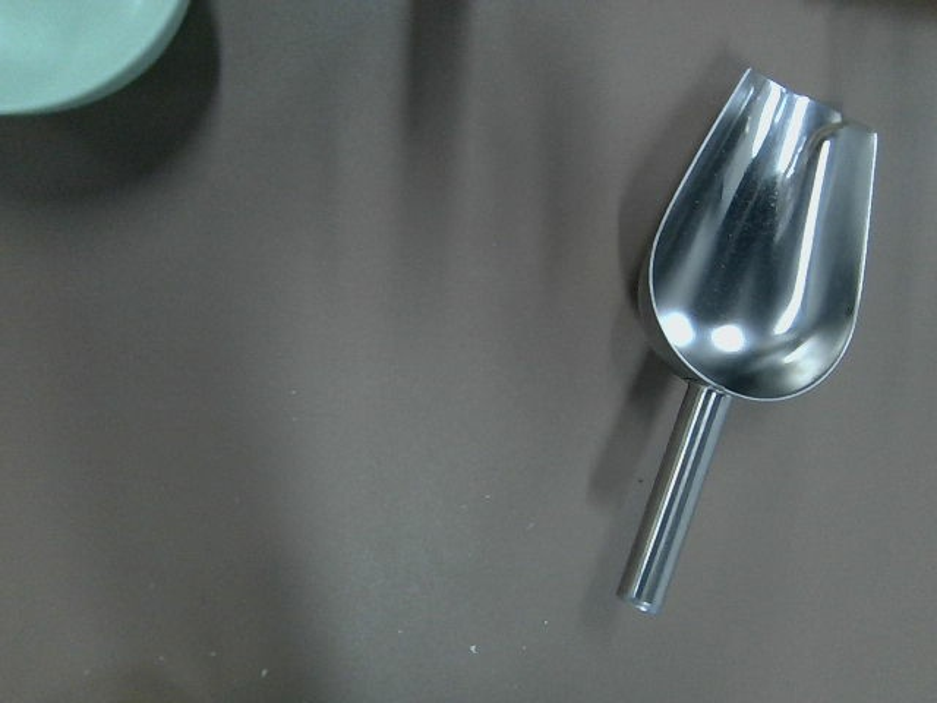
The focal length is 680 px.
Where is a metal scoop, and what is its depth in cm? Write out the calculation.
Position in the image: (756, 262)
Opposite edges: (642, 314), (804, 390)
Size in the image = √((804 - 642)² + (390 - 314)²) = 179 px
Real size ≈ 7.6 cm
Distance from the camera = focal length · real size / size in the image = 680 · 7.6 / 179 = 28.9 cm
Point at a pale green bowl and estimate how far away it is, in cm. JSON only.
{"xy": [69, 51], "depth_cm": 26.5}
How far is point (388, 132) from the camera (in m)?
0.293
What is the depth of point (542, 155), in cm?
30.3
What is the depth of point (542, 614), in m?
0.329
